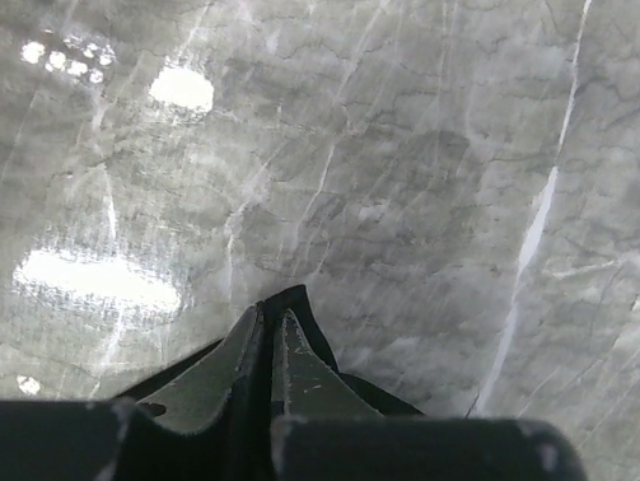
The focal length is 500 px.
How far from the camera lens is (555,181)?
0.500 ft

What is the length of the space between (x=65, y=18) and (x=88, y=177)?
4.1 cm

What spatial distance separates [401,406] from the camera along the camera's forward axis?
0.163 metres

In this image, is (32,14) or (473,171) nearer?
(32,14)

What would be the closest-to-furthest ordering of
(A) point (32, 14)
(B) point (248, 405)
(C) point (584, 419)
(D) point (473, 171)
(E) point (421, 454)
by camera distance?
(E) point (421, 454) → (B) point (248, 405) → (A) point (32, 14) → (D) point (473, 171) → (C) point (584, 419)

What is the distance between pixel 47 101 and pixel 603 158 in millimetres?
159

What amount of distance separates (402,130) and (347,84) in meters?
0.020

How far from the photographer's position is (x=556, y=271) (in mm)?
160

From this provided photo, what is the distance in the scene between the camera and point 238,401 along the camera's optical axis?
8.2 cm

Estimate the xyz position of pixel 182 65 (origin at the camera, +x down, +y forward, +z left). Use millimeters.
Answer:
(-47, 132, 37)

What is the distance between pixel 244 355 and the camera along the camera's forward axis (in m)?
0.104

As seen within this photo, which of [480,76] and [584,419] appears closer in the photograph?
[480,76]

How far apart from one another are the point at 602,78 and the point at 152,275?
14.1cm

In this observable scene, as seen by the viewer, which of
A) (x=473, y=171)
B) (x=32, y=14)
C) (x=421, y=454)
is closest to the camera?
(x=421, y=454)

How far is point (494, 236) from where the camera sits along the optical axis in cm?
15.4

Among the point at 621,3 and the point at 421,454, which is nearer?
the point at 421,454

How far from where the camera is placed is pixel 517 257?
157mm

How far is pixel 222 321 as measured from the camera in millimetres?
151

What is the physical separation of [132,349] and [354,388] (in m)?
0.071

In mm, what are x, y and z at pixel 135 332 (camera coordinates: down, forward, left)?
(28, 149, 57)

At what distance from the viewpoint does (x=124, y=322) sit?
0.485ft

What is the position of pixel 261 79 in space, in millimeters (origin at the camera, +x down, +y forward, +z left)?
(-43, 135, 16)
